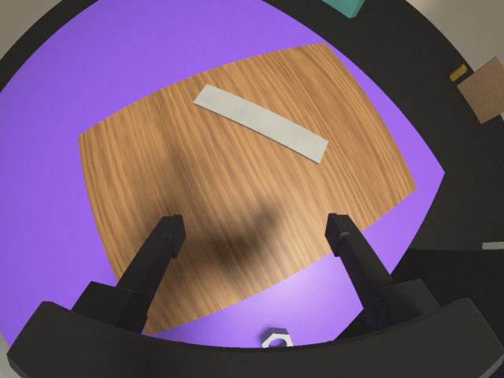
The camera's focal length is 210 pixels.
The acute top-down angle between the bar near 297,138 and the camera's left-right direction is 27 deg.
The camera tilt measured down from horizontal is 78 deg.
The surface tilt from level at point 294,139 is 0 deg.
